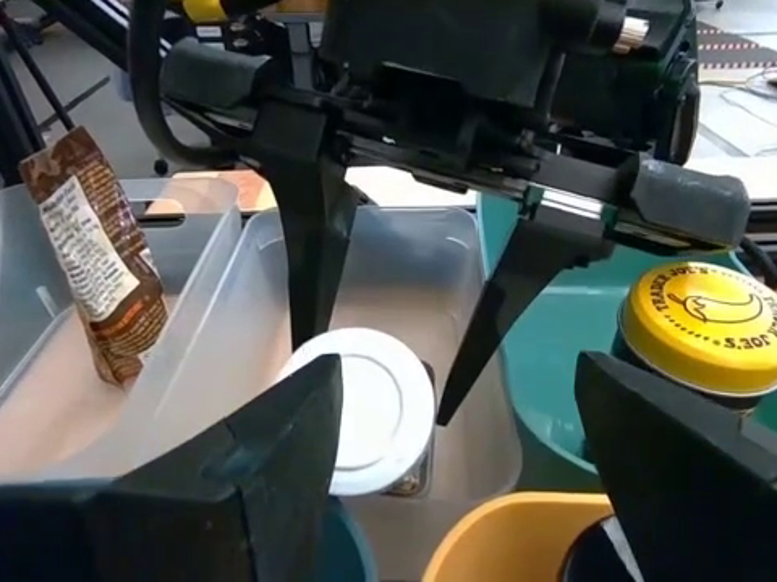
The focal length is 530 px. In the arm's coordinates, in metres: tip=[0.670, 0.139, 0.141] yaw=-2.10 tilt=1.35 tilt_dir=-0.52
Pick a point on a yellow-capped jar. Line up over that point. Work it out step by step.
Yellow-capped jar: at (706, 330)
Spot straight below the gripper: (449, 521)
Error right in the image ≈ 0.075 m
Error up in the image ≈ 0.038 m
Image right, in the arm's axes = (cos(yaw), sin(yaw)) = (cos(-2.10), sin(-2.10)) = (-0.505, -0.863)
Image up, in the arm's axes = (-sin(yaw), cos(yaw)) = (0.863, -0.505)
Move = error right × image right + error up × image up = 0.075 × (-0.505, -0.863) + 0.038 × (0.863, -0.505) = (-0.005, -0.084) m
Goal = tip + move = (0.670, 0.139) + (-0.005, -0.084) = (0.665, 0.055) m
Distance to move = √((-0.005)² + (-0.084)²) = 0.084 m
Lined up already (within 0.02 m)? 0.084 ≥ 0.02, so no
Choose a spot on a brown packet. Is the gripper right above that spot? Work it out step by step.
Brown packet: at (93, 265)
Spot straight below the gripper: (449, 521)
Error right in the image ≈ -0.156 m
Error up in the image ≈ 0.129 m
Image right, in the arm's axes = (cos(yaw), sin(yaw)) = (cos(-2.10), sin(-2.10)) = (-0.505, -0.863)
Image up, in the arm's axes = (-sin(yaw), cos(yaw)) = (0.863, -0.505)
Move = error right × image right + error up × image up = -0.156 × (-0.505, -0.863) + 0.129 × (0.863, -0.505) = (0.190, 0.069) m
Goal = tip + move = (0.670, 0.139) + (0.190, 0.069) = (0.860, 0.208) m
Distance to move = √(0.190² + 0.069²) = 0.202 m
Lined up (within 0.02 m)? 0.202 ≥ 0.02, so no
